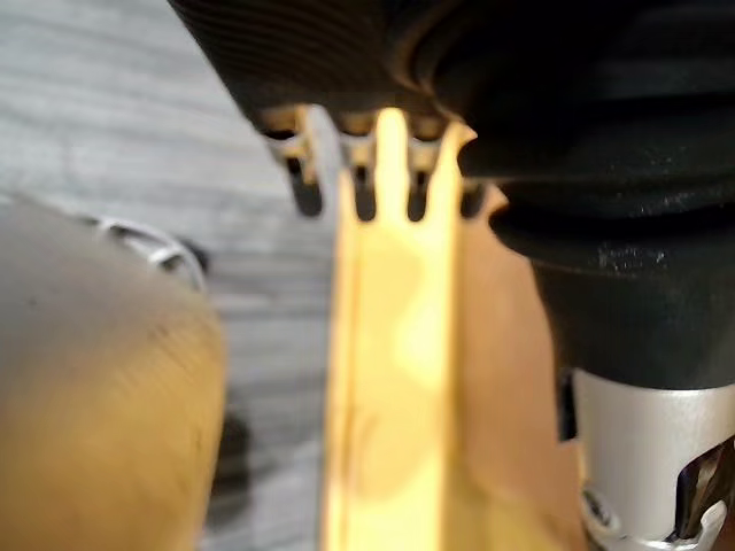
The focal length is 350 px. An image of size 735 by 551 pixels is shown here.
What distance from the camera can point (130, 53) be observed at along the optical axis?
0.45 m

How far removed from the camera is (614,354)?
65mm

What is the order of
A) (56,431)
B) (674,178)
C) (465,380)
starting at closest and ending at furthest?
(674,178) < (56,431) < (465,380)

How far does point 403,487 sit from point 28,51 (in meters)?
0.69

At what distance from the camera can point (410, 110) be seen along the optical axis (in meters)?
0.08

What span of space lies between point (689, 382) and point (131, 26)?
2.133ft

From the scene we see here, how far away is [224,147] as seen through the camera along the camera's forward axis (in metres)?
0.49

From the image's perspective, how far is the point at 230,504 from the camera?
0.49m

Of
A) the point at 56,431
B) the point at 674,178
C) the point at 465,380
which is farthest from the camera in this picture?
the point at 465,380

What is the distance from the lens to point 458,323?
1.407 ft

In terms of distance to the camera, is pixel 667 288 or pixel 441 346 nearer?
pixel 667 288

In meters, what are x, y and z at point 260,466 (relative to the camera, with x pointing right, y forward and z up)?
(-0.172, 0.505, -0.264)

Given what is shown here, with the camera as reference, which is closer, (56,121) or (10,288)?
(10,288)

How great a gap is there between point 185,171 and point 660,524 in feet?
1.83

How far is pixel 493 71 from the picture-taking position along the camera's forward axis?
49 millimetres

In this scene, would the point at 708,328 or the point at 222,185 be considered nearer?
the point at 708,328

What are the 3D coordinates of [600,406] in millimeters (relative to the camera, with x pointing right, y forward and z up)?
(47, 74, -26)

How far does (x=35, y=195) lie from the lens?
0.41 meters

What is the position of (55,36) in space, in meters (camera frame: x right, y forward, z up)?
(-0.397, 0.416, 0.307)

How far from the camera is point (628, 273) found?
51 millimetres

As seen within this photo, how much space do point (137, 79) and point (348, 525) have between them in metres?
0.60

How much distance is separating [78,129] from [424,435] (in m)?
0.57

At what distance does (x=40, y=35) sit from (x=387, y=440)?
0.64 meters
